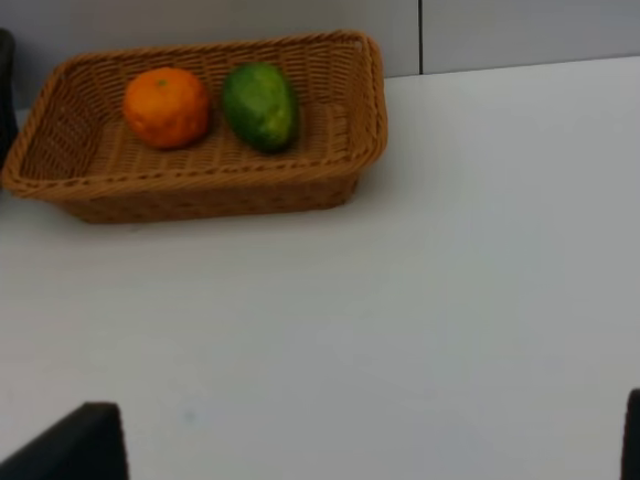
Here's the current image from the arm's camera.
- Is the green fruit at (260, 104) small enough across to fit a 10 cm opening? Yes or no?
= yes
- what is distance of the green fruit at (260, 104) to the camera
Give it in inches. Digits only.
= 21.9
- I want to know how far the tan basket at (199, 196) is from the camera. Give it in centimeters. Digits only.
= 50.2
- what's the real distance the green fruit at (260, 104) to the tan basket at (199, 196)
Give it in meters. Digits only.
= 0.106
